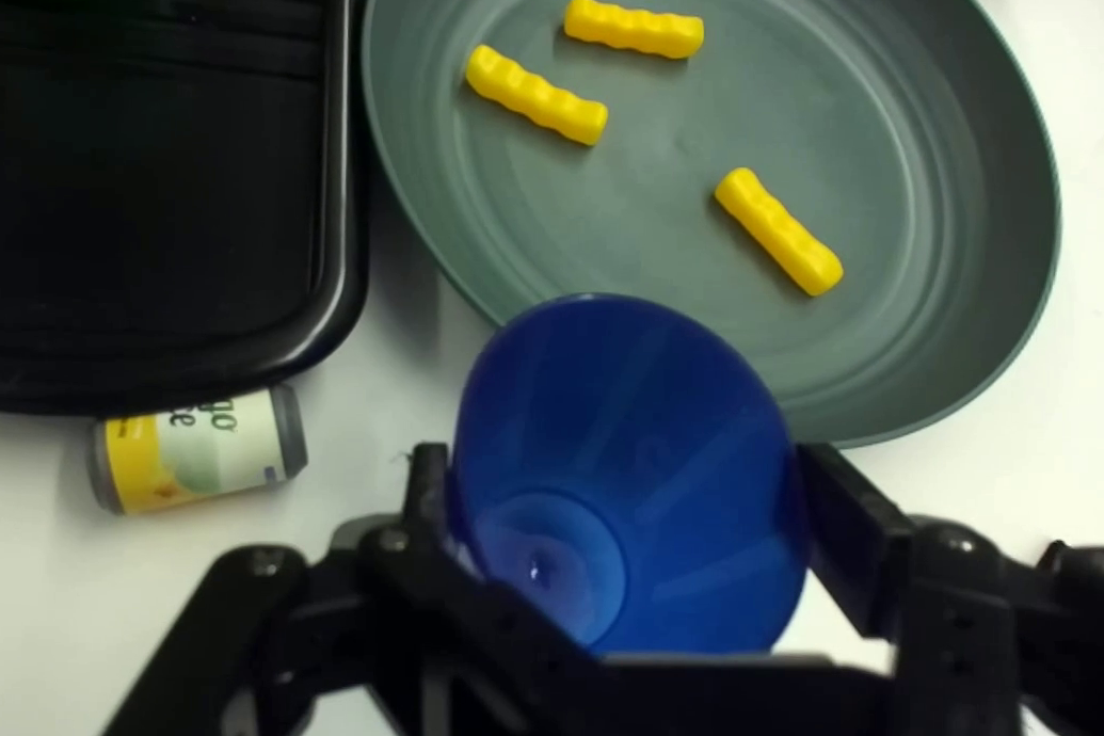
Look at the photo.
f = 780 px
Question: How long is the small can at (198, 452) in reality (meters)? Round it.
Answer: 0.05 meters

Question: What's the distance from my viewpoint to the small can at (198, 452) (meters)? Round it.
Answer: 0.20 meters

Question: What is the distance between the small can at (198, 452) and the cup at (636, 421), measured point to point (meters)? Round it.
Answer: 0.11 meters

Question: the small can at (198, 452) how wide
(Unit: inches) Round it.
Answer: 1 inch

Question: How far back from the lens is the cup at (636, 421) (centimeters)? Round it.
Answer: 18 centimeters

